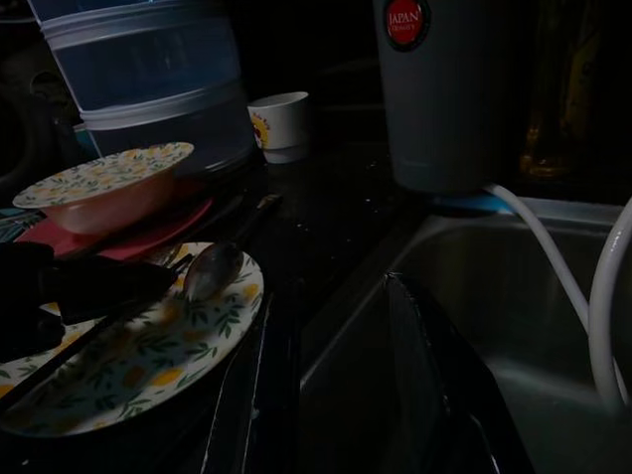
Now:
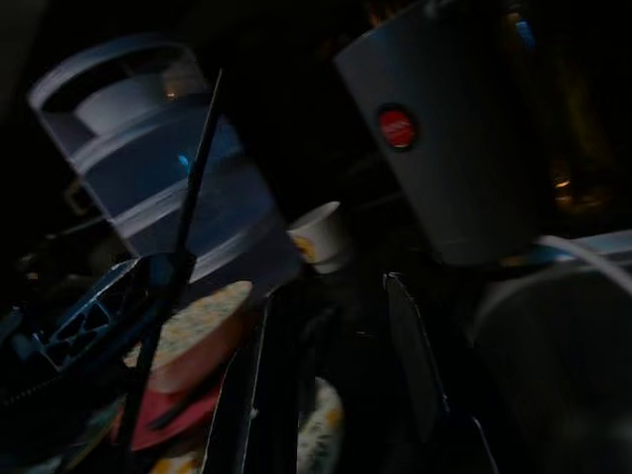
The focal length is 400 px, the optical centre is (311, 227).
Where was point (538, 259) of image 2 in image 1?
[481, 206]
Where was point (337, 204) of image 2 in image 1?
[305, 94]
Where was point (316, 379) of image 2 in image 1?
[243, 254]
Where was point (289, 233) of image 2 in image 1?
[250, 109]
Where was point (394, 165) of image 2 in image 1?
[384, 64]
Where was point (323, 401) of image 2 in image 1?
[245, 276]
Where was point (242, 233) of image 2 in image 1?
[196, 92]
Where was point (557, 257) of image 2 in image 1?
[499, 209]
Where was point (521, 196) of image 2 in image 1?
[493, 139]
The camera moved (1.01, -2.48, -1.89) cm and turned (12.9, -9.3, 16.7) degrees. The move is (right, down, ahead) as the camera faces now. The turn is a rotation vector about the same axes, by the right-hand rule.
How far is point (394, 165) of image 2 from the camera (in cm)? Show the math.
In image 1: (384, 64)
Lens distortion: small
With the camera's turn undone = (384, 64) rotated by (-12.9, 9.3, -16.7) degrees = (409, 135)
Disparity in y = 135 - 165 = -30 px
Pixels from centre = 135 - 227 = -92 px
Depth = (focal length × move down - pixels from centre × move ahead) / disparity = (400 × (-2.48) - (-92) × (-1.89)) / (-30) = (-992 - 173.88) / (-30) = -1165.88 / (-30) = 38.9 cm
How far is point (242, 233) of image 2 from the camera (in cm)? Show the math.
In image 1: (196, 92)
Lens distortion: small
With the camera's turn undone = (196, 92) rotated by (-12.9, 9.3, -16.7) degrees = (248, 215)
Disparity in y = 215 - 233 = -18 px
Pixels from centre = 215 - 227 = -12 px
Depth = (focal length × move down - pixels from centre × move ahead) / disparity = (400 × (-2.48) - (-12) × (-1.89)) / (-18) = (-992 - 22.68) / (-18) = -1014.68 / (-18) = 56.4 cm
